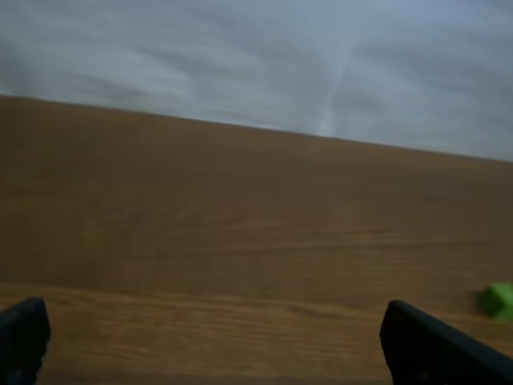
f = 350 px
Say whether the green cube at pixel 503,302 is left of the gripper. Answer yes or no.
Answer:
No.
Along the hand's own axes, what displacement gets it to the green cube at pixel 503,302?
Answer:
Right 286 mm, then down 182 mm, then forward 212 mm.
